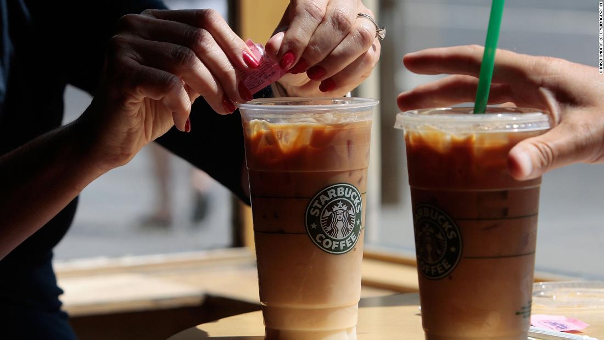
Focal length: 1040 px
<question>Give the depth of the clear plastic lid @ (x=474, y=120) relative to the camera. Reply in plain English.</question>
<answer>It's 640 mm away.</answer>
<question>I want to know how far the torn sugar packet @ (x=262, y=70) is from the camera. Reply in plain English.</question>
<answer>Close to 747 mm.</answer>
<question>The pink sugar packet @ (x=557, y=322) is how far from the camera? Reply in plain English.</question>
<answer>I'd estimate 760 mm.</answer>
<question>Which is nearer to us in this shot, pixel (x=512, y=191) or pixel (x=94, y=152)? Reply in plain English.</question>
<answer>Pixel (x=512, y=191) is the nearer one.</answer>
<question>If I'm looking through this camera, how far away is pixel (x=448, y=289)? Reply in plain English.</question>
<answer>About 659 mm from the camera.</answer>
